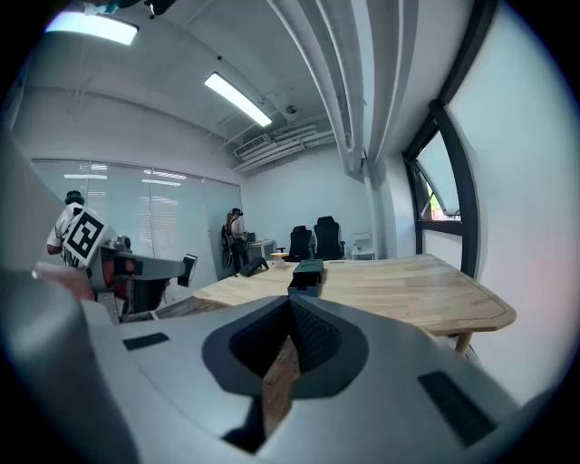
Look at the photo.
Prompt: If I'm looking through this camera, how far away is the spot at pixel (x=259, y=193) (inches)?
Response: about 142.7 inches

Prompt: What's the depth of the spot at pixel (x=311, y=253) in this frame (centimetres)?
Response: about 295.1 centimetres

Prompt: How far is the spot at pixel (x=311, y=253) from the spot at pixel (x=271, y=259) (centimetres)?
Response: about 116.5 centimetres

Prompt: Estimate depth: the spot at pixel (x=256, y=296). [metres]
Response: about 0.626 metres

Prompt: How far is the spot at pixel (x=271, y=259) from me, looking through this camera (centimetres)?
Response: about 355.2 centimetres

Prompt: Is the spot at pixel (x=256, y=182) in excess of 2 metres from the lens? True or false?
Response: true

